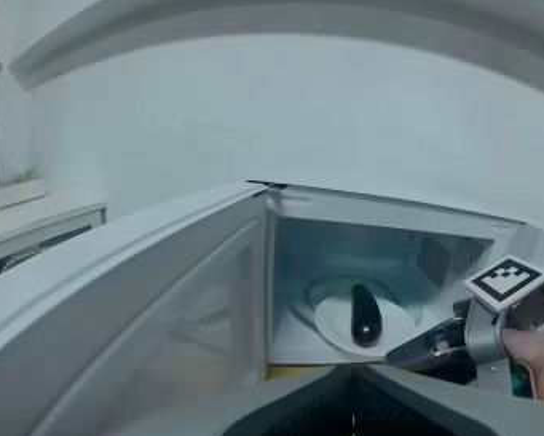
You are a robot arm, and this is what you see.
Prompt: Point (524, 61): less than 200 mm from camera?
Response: nope

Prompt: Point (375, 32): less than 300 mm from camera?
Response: nope

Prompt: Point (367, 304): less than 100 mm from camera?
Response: nope

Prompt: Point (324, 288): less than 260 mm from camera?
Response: nope

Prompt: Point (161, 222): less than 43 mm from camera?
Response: nope

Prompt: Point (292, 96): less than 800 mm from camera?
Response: yep

